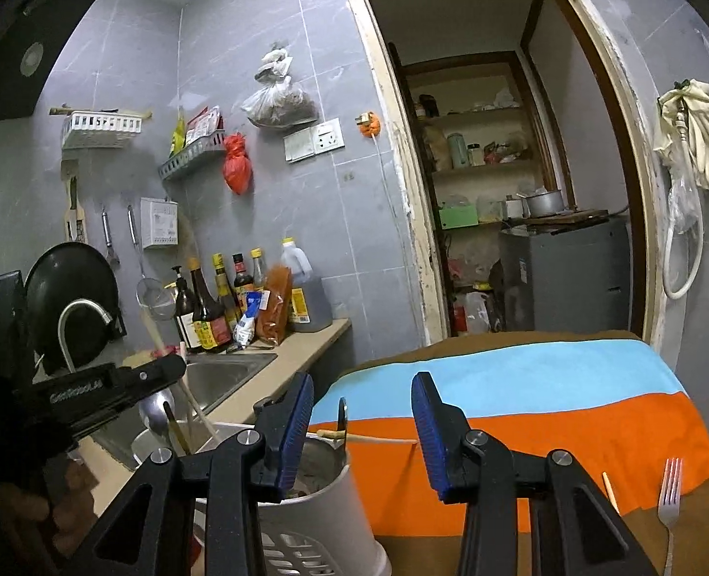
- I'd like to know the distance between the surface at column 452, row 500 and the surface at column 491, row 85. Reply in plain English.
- I'd say 2.374 m.
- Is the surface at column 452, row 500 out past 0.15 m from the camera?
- no
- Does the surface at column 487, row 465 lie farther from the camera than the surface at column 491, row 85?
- no
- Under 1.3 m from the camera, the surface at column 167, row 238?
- yes
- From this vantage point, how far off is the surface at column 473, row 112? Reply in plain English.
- 1.645 m, roughly.
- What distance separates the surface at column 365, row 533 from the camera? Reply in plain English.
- I'd say 0.135 m.
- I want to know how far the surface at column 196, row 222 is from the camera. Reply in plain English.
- Around 0.948 m.
